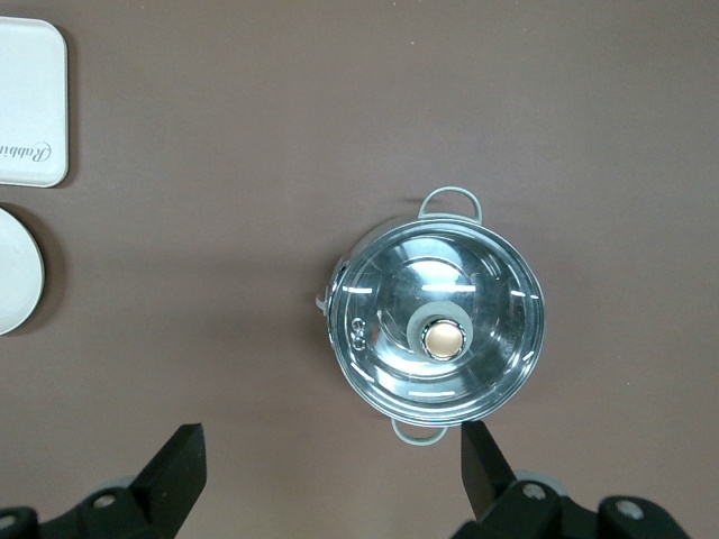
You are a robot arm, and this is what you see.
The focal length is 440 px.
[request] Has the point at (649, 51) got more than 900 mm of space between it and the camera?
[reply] no
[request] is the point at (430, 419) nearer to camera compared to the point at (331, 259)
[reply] yes
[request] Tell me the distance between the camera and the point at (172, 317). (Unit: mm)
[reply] approximately 634 mm
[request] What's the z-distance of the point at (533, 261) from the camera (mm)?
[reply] approximately 606 mm
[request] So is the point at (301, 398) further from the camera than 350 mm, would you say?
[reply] yes
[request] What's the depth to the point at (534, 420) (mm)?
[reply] approximately 638 mm
